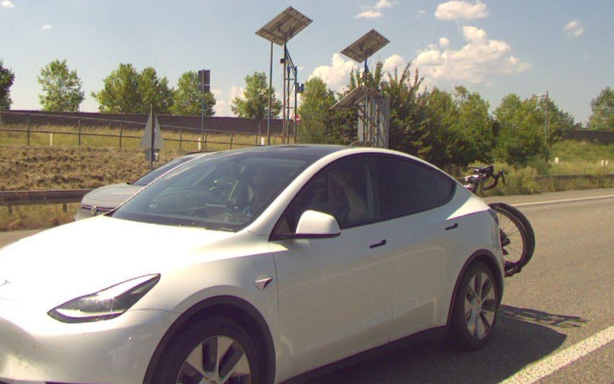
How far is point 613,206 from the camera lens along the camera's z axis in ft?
69.6

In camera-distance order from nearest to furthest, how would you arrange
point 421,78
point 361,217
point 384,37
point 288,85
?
point 361,217 → point 288,85 → point 384,37 → point 421,78

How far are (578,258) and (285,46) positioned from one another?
47.4 ft

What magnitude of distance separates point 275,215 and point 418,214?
53.0 inches

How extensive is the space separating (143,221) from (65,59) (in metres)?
75.8

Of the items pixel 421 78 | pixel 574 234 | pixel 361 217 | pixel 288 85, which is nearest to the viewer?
pixel 361 217

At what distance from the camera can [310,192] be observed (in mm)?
4015

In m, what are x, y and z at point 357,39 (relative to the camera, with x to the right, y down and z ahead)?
(1.89, -5.71, 25.00)

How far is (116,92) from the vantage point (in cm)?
5393

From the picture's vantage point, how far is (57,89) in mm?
71588

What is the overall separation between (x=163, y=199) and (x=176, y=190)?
0.13 m

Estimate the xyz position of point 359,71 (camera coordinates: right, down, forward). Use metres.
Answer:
(2.56, -5.88, 32.37)

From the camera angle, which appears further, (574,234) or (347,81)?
(347,81)

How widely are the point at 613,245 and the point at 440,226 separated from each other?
8013 mm

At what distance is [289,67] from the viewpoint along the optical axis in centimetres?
2299

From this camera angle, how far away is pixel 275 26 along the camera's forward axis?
2215 centimetres

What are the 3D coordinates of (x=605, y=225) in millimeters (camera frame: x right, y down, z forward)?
(6436, 662, 15317)

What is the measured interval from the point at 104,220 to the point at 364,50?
23253mm

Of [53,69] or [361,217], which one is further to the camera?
[53,69]

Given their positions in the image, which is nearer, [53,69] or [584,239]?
[584,239]

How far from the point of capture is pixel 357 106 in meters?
30.3

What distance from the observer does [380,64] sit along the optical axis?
32.4m

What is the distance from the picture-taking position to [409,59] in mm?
32053
